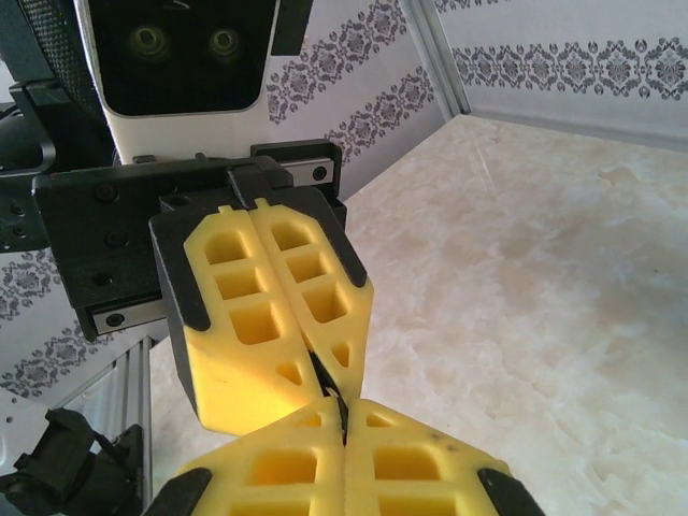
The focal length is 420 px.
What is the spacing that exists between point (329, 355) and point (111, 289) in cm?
8.4

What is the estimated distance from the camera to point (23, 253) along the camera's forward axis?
63.6 cm

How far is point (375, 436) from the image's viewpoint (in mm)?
74

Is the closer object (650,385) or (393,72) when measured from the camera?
(650,385)

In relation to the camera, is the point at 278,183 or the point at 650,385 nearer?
the point at 278,183

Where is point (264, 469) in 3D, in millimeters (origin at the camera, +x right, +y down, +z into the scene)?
(-13, 35, 71)

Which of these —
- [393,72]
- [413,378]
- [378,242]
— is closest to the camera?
[413,378]

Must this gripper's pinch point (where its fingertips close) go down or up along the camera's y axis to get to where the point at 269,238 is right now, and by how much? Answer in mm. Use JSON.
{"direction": "up", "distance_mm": 42}

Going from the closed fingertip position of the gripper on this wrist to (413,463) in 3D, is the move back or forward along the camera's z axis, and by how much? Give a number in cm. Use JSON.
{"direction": "back", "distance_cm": 2.1}

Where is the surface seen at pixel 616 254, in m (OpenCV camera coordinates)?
(0.265, -0.008, 0.408)

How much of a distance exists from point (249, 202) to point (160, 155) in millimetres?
41

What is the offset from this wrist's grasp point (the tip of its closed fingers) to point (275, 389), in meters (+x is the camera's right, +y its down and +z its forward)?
(-0.016, -0.007, 0.001)

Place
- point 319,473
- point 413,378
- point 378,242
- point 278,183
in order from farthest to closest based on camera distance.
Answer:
point 378,242 > point 413,378 > point 278,183 > point 319,473

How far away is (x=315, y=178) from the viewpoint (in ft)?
0.55

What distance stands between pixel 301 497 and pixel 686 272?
428 millimetres

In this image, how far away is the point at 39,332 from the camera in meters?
0.69

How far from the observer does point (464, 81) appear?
773mm

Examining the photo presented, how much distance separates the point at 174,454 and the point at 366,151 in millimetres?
585

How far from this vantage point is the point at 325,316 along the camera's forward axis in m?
0.12

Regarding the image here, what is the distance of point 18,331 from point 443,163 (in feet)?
2.43

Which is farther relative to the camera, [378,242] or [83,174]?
[378,242]

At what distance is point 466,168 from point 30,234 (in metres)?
0.57

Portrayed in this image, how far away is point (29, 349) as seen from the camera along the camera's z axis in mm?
695

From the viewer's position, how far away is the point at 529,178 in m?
0.55

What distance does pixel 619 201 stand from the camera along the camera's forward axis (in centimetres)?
45.2

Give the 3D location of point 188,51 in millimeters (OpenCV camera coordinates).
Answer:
(-41, -56, 111)

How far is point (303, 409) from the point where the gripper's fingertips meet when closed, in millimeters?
13
